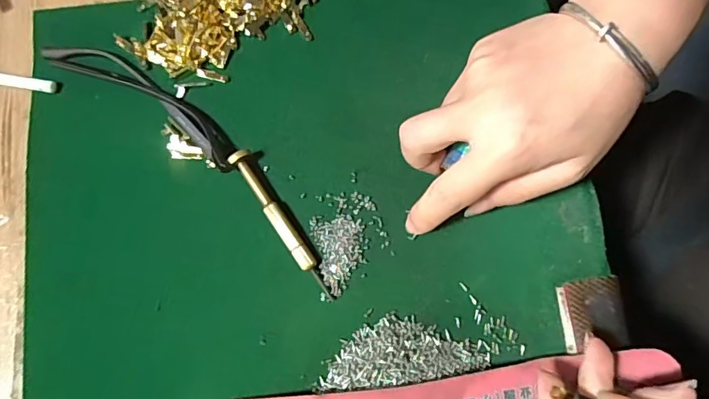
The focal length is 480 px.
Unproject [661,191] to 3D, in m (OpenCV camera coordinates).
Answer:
(0.230, -0.006, 0.363)

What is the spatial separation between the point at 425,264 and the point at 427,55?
124 millimetres

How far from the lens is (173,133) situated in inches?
10.97

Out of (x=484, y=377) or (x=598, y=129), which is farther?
(x=484, y=377)

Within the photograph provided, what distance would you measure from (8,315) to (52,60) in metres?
0.150

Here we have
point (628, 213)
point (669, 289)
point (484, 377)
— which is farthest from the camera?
point (628, 213)

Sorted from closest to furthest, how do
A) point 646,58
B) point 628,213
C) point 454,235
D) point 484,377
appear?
point 646,58 < point 484,377 < point 454,235 < point 628,213

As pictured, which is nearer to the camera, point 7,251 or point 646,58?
point 646,58

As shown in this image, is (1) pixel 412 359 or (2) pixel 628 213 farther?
(2) pixel 628 213

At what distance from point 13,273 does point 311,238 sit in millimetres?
166

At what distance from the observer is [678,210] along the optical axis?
1.151ft

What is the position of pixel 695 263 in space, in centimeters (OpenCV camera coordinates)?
(23.6, 4.4, 33.4)

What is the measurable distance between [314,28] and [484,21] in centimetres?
10.3

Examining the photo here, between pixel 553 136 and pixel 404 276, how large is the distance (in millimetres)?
106

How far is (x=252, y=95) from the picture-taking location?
287 mm

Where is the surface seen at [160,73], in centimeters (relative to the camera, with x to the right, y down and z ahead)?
(-11.6, -7.5, 28.9)

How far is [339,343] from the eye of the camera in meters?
0.256

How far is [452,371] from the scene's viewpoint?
0.804ft

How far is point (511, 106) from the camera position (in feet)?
0.691

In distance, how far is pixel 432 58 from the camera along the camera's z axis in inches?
11.36

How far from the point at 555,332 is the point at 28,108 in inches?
12.90

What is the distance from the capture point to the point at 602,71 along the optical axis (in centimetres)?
20.4

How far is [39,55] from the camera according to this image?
0.291m
